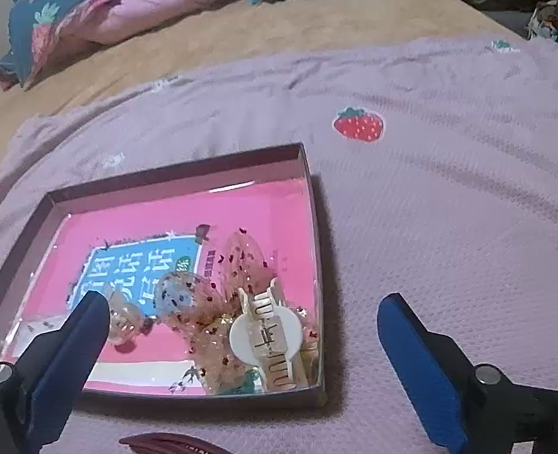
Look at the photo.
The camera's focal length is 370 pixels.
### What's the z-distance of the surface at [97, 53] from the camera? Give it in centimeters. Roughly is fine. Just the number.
106

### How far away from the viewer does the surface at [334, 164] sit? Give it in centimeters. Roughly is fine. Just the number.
36

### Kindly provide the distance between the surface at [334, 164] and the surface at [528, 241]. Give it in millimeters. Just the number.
199

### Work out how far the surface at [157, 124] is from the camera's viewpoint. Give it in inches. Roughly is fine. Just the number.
19

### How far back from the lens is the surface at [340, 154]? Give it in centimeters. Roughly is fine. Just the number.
37

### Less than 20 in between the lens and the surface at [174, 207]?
Yes.

